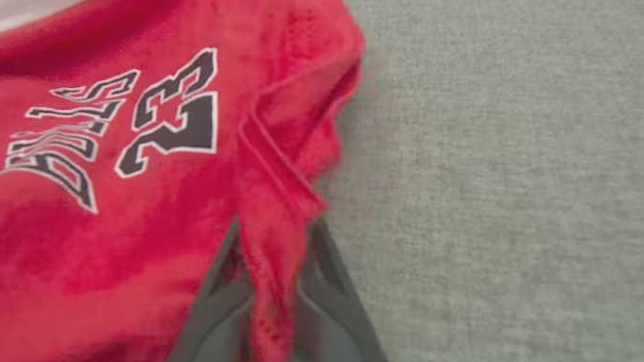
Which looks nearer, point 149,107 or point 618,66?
point 149,107

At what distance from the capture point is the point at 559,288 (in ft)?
0.317

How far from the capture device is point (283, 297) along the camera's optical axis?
0.081 metres

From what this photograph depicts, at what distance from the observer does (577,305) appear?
9.4 centimetres

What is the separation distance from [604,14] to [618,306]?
0.115 m

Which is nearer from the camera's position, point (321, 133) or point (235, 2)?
point (321, 133)

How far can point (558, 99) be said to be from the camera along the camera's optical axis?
134 mm

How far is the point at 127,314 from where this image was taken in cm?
8.0

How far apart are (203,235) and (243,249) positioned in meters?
0.015

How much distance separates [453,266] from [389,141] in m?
0.039

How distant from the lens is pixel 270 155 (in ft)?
0.295

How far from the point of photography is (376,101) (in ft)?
0.454

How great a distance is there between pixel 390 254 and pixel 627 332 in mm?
44

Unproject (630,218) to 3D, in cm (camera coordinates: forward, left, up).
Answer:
(10.7, -6.5, -0.8)

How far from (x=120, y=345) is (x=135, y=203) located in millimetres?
32

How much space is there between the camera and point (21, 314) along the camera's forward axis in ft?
0.274

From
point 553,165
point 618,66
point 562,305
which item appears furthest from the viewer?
point 618,66

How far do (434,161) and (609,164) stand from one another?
40 millimetres

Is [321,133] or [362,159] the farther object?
[362,159]

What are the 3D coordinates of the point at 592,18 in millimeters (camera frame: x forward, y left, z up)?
(165, -89, 54)

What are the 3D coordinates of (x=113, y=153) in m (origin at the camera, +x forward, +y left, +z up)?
(0.111, 0.052, 0.007)

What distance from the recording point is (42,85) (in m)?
0.133

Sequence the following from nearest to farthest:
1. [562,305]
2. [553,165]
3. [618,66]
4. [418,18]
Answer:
[562,305]
[553,165]
[618,66]
[418,18]
